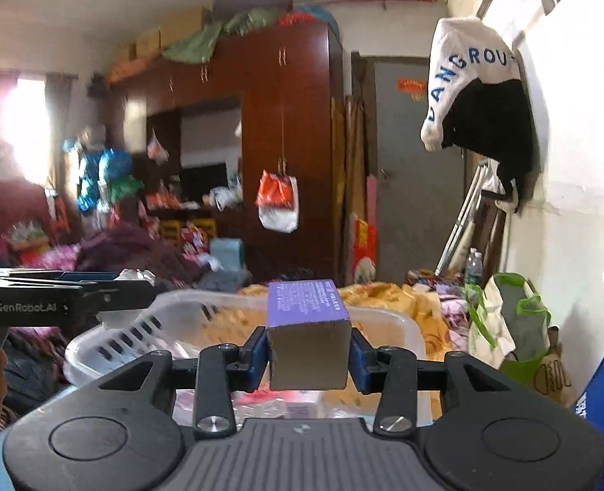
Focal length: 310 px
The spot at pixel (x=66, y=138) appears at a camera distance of 2.755 meters.
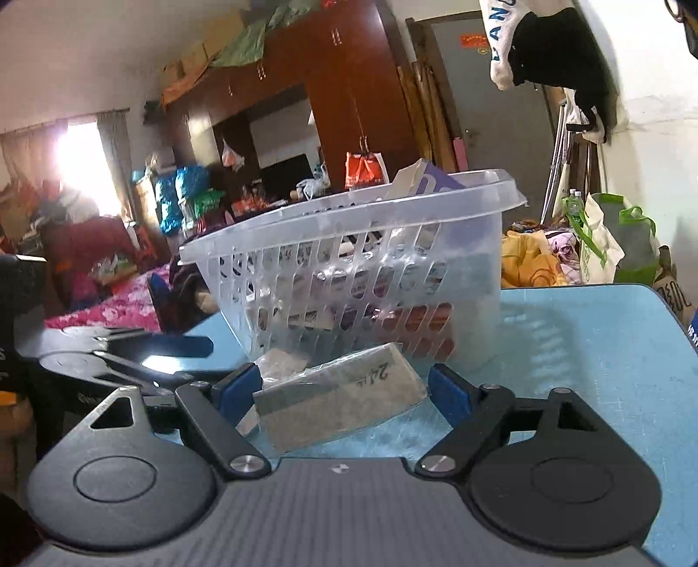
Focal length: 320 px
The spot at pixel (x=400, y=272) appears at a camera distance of 0.195 meters.
